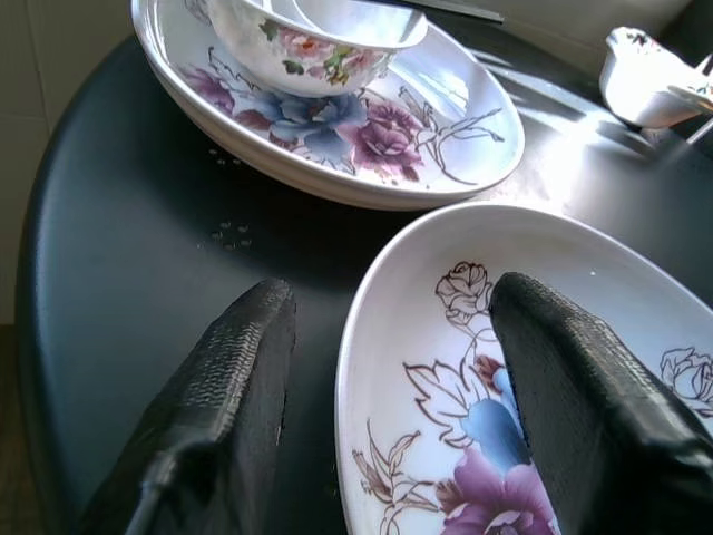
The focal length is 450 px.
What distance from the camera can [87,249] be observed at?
0.510 ft

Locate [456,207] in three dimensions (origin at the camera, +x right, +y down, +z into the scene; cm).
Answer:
(3.8, -2.0, 16.7)

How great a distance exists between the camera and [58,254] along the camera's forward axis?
15.0 cm

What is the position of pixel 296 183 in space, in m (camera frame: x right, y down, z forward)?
(-0.023, -0.032, 0.182)

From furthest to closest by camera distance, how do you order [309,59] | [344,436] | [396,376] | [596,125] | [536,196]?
[596,125] → [536,196] → [309,59] → [396,376] → [344,436]

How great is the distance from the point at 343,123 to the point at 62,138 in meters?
0.128

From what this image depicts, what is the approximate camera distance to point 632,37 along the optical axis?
19.51 inches

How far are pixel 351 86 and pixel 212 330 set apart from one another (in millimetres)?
173

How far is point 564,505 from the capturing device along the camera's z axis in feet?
0.234

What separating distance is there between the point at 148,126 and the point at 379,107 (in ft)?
0.408

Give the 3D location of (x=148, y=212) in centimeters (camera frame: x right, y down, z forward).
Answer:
(-8.0, -1.9, 17.4)

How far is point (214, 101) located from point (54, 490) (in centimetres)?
16.4

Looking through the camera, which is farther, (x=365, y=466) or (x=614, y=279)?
(x=614, y=279)

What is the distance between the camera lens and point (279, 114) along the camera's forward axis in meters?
0.223

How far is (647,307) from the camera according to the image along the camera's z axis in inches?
8.05

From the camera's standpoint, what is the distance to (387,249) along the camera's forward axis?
142mm

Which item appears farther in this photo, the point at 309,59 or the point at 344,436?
the point at 309,59

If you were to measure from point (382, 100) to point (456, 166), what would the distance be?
0.059m

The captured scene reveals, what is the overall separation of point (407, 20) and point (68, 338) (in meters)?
0.221

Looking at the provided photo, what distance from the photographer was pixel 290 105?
0.229 metres

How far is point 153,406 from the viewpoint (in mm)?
62

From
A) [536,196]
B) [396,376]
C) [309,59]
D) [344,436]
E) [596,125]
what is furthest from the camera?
[596,125]

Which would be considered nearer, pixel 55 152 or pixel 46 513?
pixel 46 513
